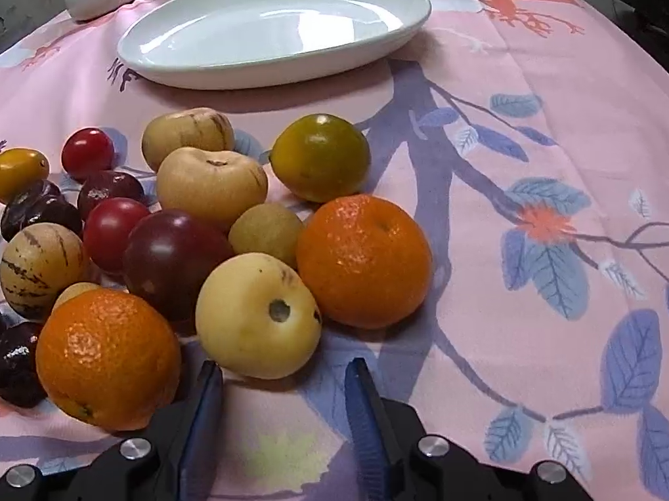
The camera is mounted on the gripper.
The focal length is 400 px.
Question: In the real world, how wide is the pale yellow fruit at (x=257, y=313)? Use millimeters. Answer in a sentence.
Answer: To fit around the pale yellow fruit at (x=257, y=313), the fingers should spread 37 mm.

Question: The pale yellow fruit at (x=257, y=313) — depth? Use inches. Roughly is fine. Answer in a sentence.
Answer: Relative to the camera, the pale yellow fruit at (x=257, y=313) sits at a depth of 4 in.

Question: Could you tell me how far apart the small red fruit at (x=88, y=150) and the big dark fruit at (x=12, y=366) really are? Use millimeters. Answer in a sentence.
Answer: Measured point to point, the small red fruit at (x=88, y=150) and the big dark fruit at (x=12, y=366) are 133 mm apart.

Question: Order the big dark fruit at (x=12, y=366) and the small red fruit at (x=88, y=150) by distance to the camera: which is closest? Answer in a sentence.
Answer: Of the big dark fruit at (x=12, y=366) and the small red fruit at (x=88, y=150), the lower depth value goes to the big dark fruit.

